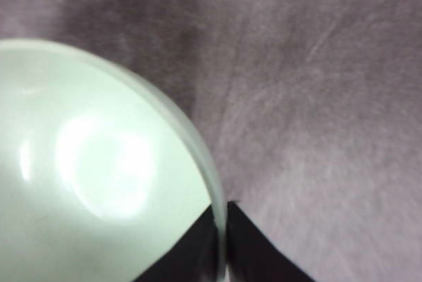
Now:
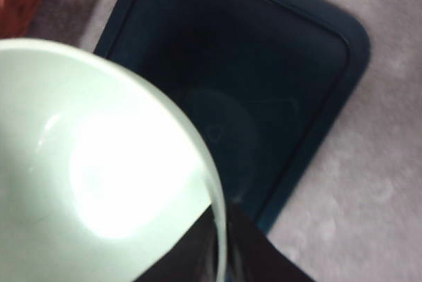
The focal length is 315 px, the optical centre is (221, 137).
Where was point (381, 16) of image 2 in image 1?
out of view
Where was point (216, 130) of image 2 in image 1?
out of view
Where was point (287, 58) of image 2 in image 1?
out of view
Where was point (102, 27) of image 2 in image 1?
out of view
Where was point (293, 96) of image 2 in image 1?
out of view
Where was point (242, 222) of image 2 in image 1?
on the gripper
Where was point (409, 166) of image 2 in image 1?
out of view
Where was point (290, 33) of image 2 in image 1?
out of view
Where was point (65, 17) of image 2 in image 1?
out of view
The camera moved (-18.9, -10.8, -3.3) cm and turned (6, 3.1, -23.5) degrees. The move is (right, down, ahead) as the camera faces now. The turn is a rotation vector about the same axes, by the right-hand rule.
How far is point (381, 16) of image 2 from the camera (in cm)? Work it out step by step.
In image 1: out of view, so can't triangulate
Estimated depth ≈ 18.6 cm
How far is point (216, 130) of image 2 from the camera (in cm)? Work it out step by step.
In image 1: out of view, so can't triangulate
Estimated depth ≈ 20.4 cm
